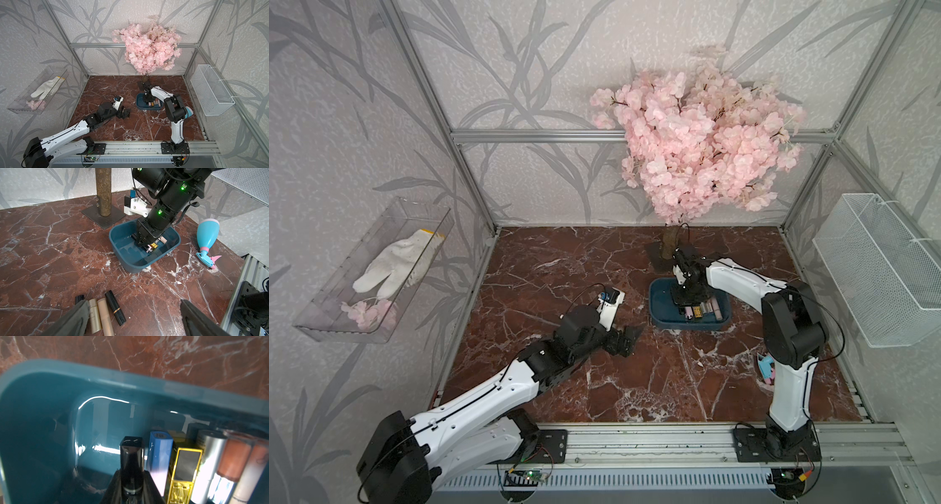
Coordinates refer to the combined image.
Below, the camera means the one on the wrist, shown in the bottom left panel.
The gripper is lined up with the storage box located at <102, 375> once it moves 0.5 inches to the left and 3.4 inches up.
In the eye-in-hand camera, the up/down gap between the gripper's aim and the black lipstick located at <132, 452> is 1.5 inches up.
